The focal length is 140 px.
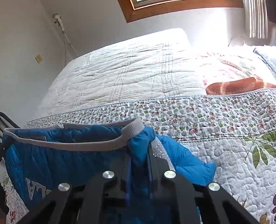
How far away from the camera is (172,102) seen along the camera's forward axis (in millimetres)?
415

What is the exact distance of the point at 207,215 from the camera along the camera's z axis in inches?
2.06

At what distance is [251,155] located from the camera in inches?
9.54

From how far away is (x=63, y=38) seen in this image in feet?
5.305

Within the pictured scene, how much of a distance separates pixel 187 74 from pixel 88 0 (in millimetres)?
1566

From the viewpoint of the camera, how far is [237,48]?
0.988 m

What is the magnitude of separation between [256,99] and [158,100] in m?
0.320

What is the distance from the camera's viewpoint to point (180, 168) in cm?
24.8

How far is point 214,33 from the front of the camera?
1359 millimetres

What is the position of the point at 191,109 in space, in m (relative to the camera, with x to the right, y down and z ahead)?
(0.144, -0.007, 0.372)

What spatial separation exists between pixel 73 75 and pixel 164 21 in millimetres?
1180

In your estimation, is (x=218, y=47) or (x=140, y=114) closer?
(x=140, y=114)

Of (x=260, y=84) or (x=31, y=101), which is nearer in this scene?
(x=260, y=84)

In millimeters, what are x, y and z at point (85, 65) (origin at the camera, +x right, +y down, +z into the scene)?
(-359, -316, 899)

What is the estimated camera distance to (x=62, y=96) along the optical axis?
728 mm

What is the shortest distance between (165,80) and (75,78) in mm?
585

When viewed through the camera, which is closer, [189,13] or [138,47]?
[138,47]
